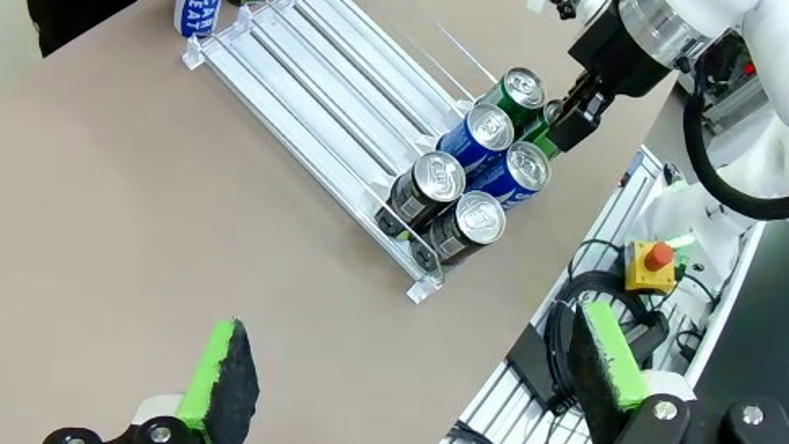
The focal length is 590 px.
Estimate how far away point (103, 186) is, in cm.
55.9
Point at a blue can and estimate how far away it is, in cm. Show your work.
Location: (485, 132)
Edge pixels: (457, 159), (505, 113)
Apparent span = √((505 - 457)² + (159 - 113)²) = 66 px
Actual span ≈ 6.7 cm
Depth = focal length × actual span / apparent span = 590 × 6.7 / 66 = 59.9 cm
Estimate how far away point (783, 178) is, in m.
0.715
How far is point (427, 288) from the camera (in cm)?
62.0
